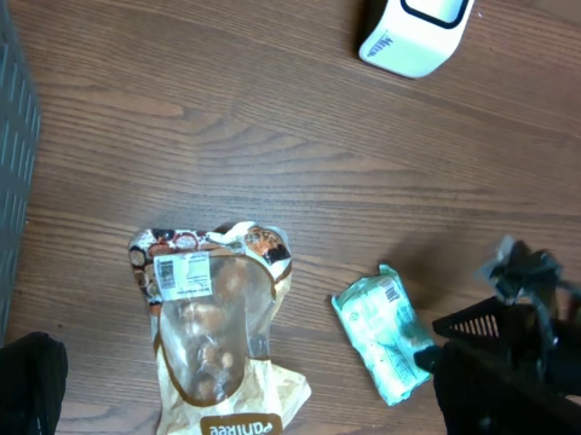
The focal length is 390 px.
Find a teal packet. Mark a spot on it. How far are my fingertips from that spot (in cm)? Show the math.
Where the fingertips would meet: at (244, 357), depth ≈ 9.5 cm
Teal packet: at (386, 332), depth ≈ 38.9 cm
Forward = object depth - fingertip depth = 38.9 - 9.5 = 29.4 cm
Right of the fingertips ≈ 13.8 cm
Down from the fingertips ≈ 8.0 cm
Distance = sqrt(forward^2 + right^2 + down^2) = sqrt(29.4^2 + 13.8^2 + 8.0^2) = 33.4 cm
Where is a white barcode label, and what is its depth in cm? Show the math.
Position in the image: (182, 270)
Edge pixels: (156, 279), (209, 273)
Size in the image = sqrt((209 - 156)^2 + (279 - 273)^2) = 53 px
Physical size ≈ 4.7 cm
Distance from the camera = focal length * physical size / size in the image = 390 * 4.7 / 53 = 34.6 cm
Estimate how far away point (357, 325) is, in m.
0.39
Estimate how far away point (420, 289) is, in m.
0.43
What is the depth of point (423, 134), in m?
0.45
